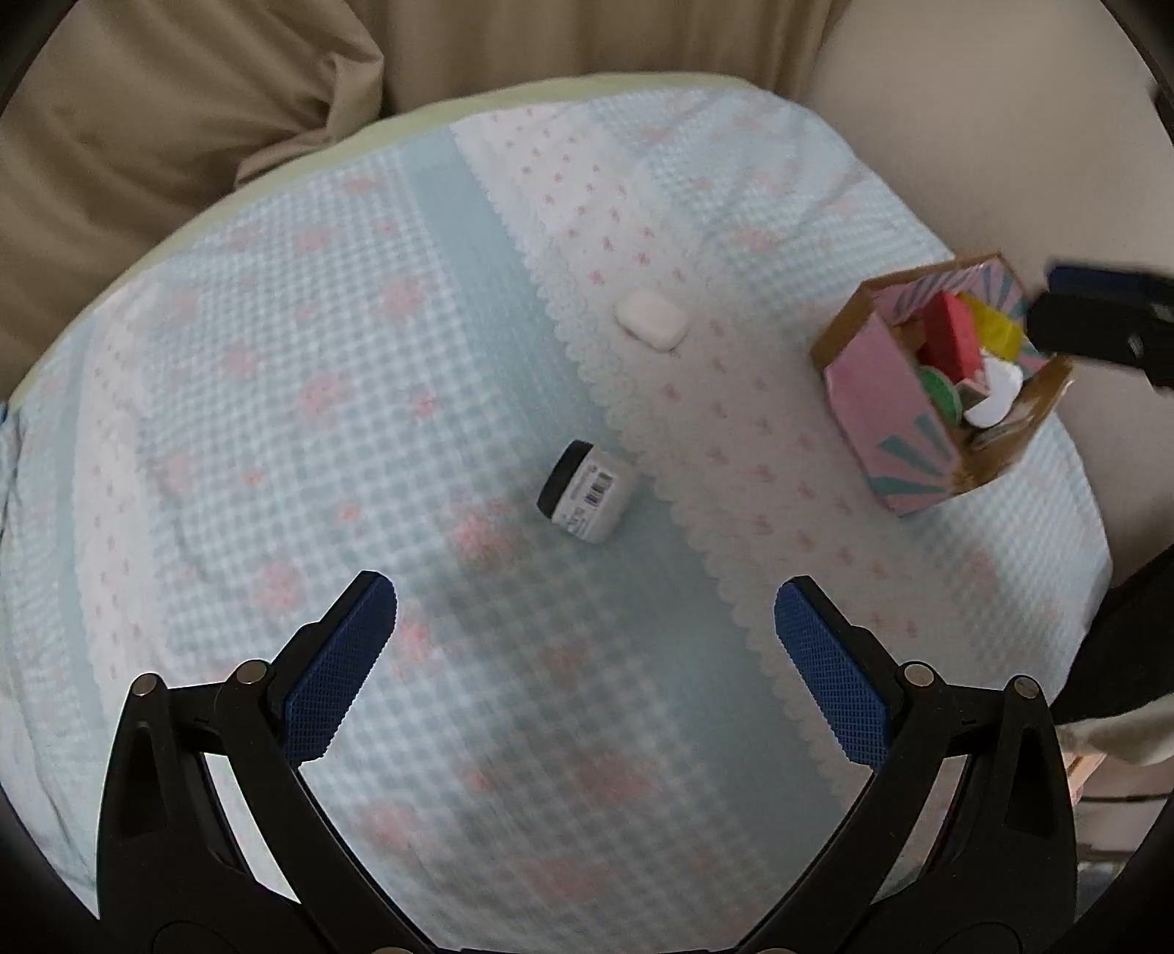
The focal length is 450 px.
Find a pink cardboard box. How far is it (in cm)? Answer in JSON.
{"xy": [881, 412], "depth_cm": 29.3}
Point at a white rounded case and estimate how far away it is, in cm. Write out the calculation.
Position in the image: (651, 320)
Edge pixels: (621, 299), (682, 340)
Span in the image = sqrt((682 - 621)**2 + (340 - 299)**2) = 73 px
Actual span ~ 6.1 cm
Distance = focal length * actual span / span in the image = 450 * 6.1 / 73 = 37.6 cm
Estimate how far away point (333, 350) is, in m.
0.328
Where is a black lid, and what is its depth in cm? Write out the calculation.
Position in the image: (565, 477)
Edge pixels: (542, 512), (582, 441)
Span in the image = sqrt((582 - 542)**2 + (512 - 441)**2) = 81 px
Actual span ~ 5.0 cm
Distance = focal length * actual span / span in the image = 450 * 5.0 / 81 = 27.8 cm
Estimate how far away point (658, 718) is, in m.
0.253
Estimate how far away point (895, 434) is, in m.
0.287
